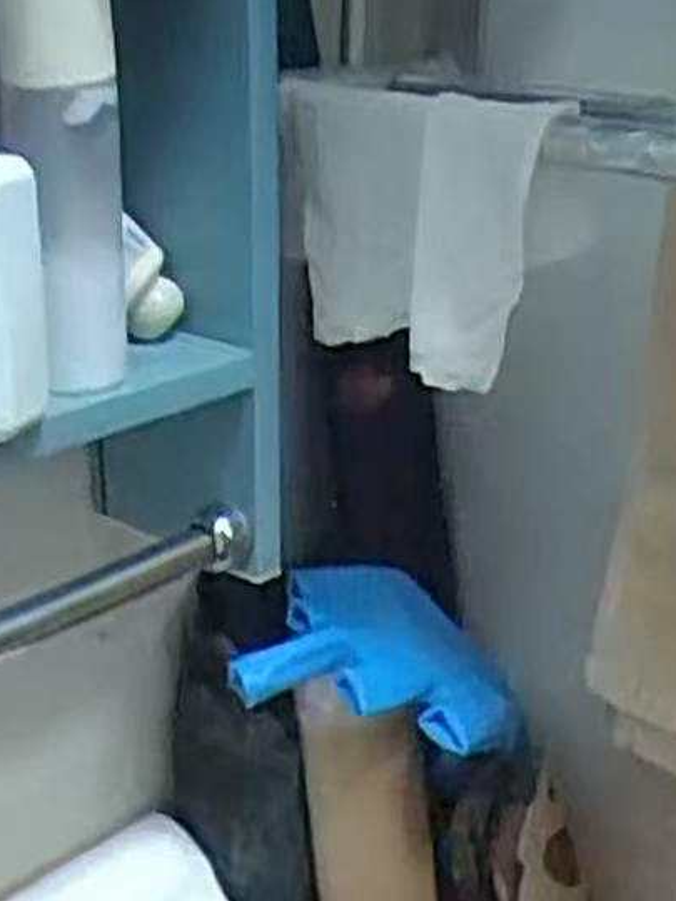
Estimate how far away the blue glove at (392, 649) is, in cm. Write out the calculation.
Edges: (228, 665), (521, 734)
True size: about 15.4 cm
Size in the image = sqrt((521 - 228)^2 + (734 - 665)^2) = 301 px
Focal length: about 1320 px
Depth = focal length * true size / size in the image = 1320 * 15.4 / 301 = 67.5 cm
